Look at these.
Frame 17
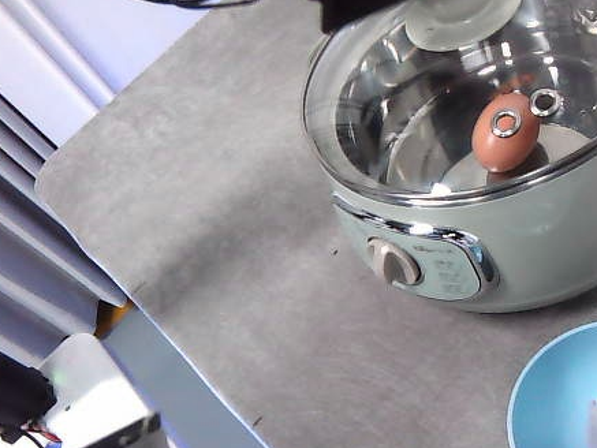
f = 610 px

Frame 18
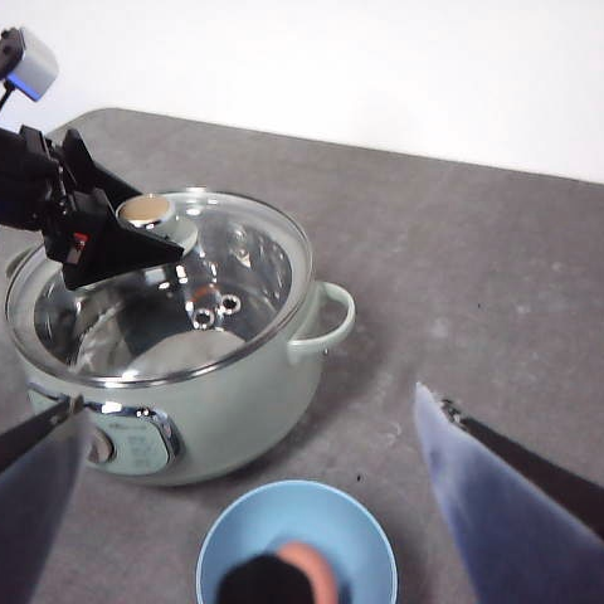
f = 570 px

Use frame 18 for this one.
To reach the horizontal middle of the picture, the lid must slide right.
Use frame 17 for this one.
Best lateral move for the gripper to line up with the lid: right.
